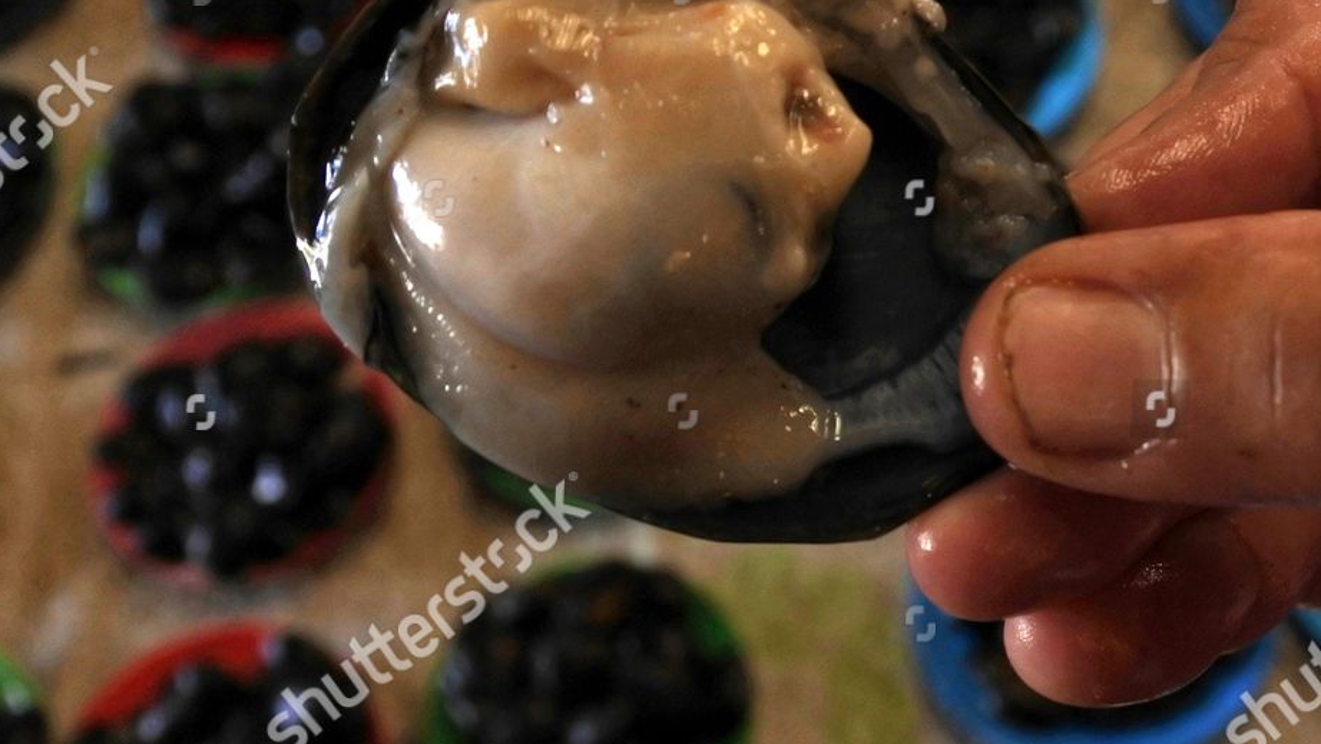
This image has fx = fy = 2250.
Question: How far into the scene is the blue plastic basket at pixel <1073, 741>, counting from the camera? No need to be exact.
Answer: 115cm.

